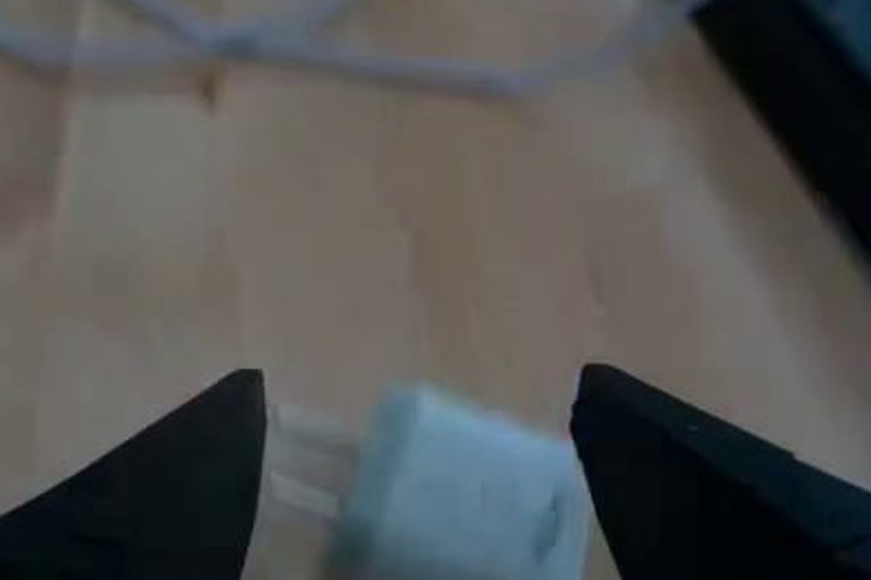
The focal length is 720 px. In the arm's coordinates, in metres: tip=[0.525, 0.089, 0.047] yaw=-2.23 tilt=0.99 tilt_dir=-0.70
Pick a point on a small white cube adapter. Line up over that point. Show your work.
Small white cube adapter: at (458, 505)
Going straight down, the gripper lands at: (395, 463)
Gap right in the picture ≈ 0.010 m
Gap up in the picture ≈ -0.008 m
Picture right, in the arm's axes = (cos(yaw), sin(yaw)) = (cos(-2.23), sin(-2.23)) = (-0.612, -0.790)
Picture up, in the arm's axes = (-sin(yaw), cos(yaw)) = (0.790, -0.612)
Move = gap right × picture right + gap up × picture up = 0.010 × (-0.612, -0.790) + (-0.008) × (0.790, -0.612) = (-0.012, -0.003) m
New position = tip + move = (0.525, 0.089) + (-0.012, -0.003) = (0.513, 0.086) m
Length of the move = √((-0.012)² + (-0.003)²) = 0.012 m
Lined up already (within 0.02 m)? 0.012 < 0.02, so yes
